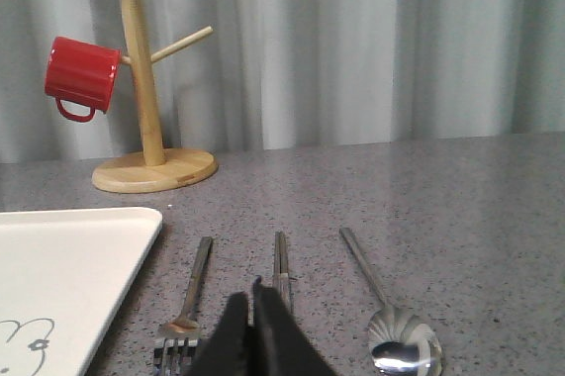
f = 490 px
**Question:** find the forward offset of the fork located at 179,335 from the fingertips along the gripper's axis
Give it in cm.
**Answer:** Approx. 11.8 cm

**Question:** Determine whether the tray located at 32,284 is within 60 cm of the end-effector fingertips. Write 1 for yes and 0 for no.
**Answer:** 1

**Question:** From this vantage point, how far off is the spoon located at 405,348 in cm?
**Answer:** Approx. 25.3 cm

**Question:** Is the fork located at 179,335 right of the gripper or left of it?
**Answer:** Left

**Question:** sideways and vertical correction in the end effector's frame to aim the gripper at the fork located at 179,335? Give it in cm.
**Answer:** 3.9 cm left, 9.1 cm down

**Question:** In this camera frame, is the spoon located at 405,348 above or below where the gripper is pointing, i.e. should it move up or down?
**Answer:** Down

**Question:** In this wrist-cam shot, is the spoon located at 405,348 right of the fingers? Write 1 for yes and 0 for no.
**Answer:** 1

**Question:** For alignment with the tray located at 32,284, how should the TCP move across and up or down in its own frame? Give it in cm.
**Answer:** 15.9 cm left, 11.6 cm down

